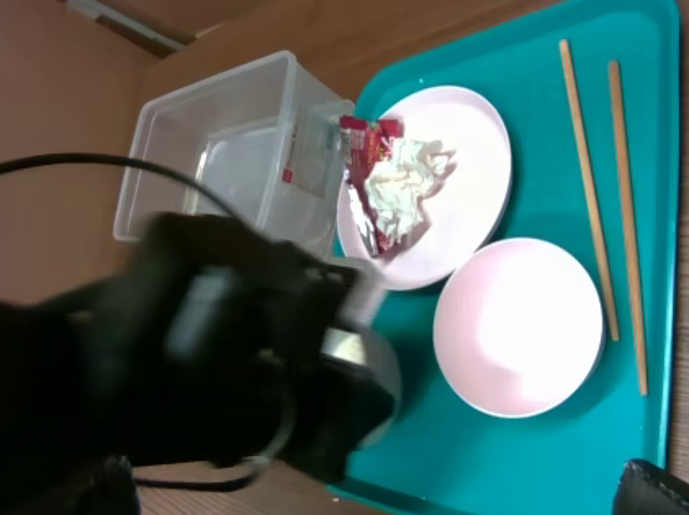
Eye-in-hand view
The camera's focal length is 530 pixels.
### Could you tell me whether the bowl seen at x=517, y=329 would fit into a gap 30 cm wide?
Yes.

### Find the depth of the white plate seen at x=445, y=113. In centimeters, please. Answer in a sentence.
Seen from the camera, the white plate seen at x=445, y=113 lies at a depth of 46.7 cm.

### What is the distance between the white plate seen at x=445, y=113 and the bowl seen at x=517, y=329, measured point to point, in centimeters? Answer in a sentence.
Between the white plate seen at x=445, y=113 and the bowl seen at x=517, y=329, the distance is 20.6 cm.

